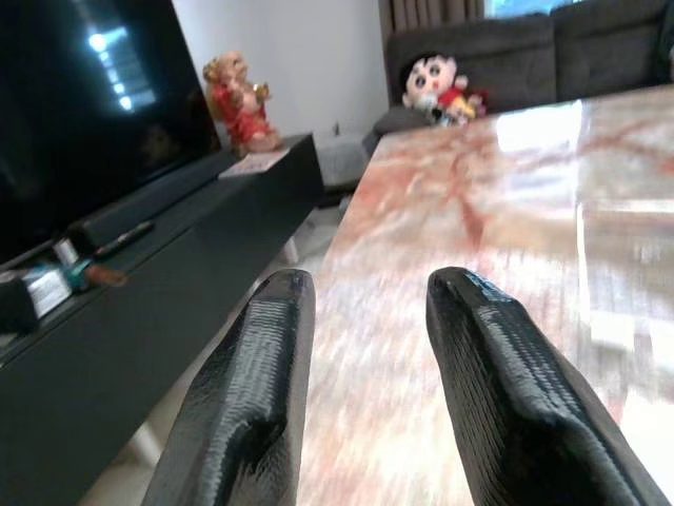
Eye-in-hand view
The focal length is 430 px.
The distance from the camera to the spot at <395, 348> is 11in.
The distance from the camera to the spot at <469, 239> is 16in.
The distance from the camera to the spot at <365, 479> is 8in.
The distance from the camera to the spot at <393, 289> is 14in.
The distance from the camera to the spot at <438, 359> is 4in.
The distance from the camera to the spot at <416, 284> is 14in.
